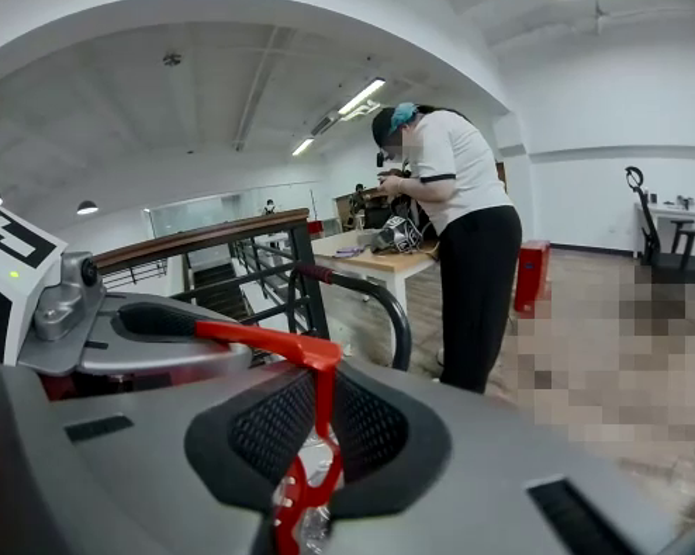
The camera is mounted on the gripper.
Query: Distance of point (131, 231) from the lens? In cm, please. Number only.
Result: 421.5
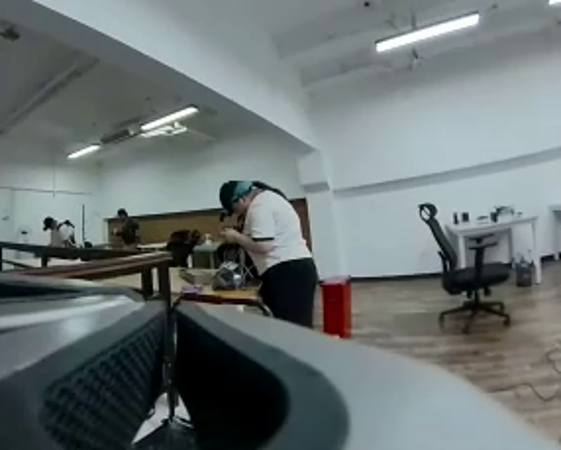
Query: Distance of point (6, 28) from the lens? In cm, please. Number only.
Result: 137.8
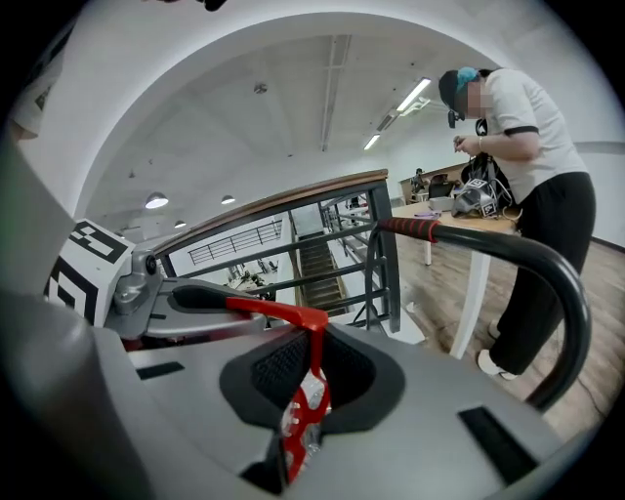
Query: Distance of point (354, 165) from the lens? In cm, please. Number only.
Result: 545.2
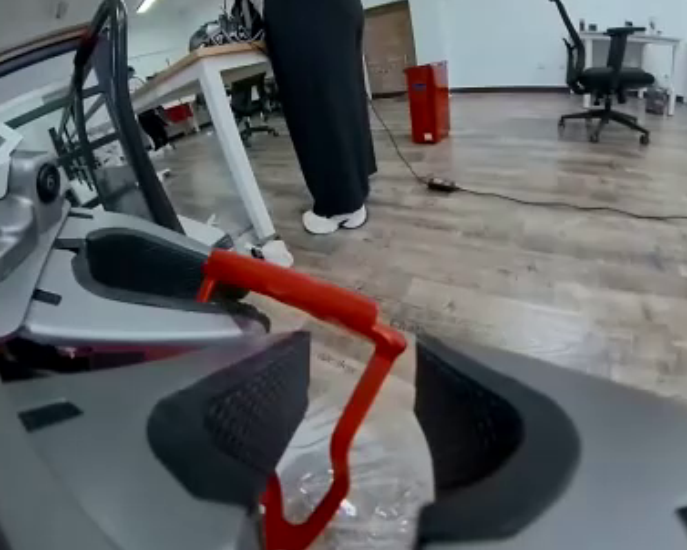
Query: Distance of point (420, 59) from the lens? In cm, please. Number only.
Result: 288.2
